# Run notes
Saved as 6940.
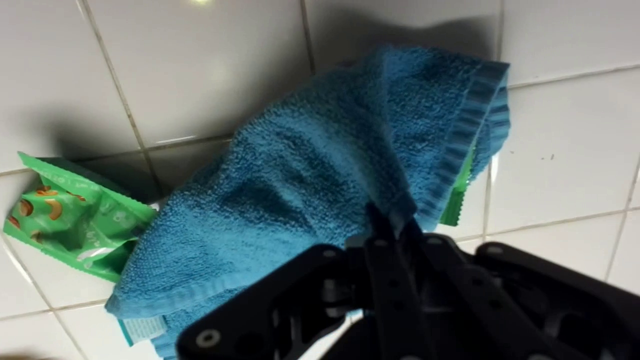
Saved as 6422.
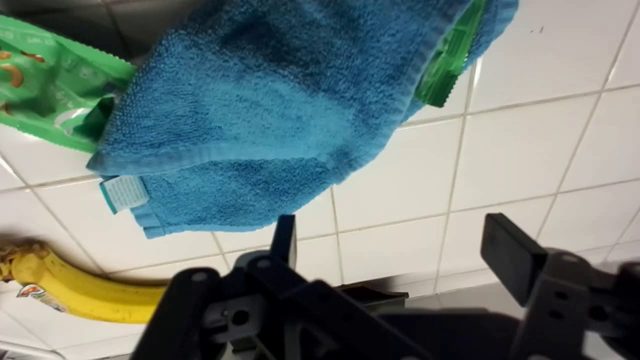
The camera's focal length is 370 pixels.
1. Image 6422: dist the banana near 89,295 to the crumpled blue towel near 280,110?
250 millimeters
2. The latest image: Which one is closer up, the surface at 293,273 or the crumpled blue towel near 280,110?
the surface at 293,273
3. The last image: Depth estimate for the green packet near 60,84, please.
199 millimeters
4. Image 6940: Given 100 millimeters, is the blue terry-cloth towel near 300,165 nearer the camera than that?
nope
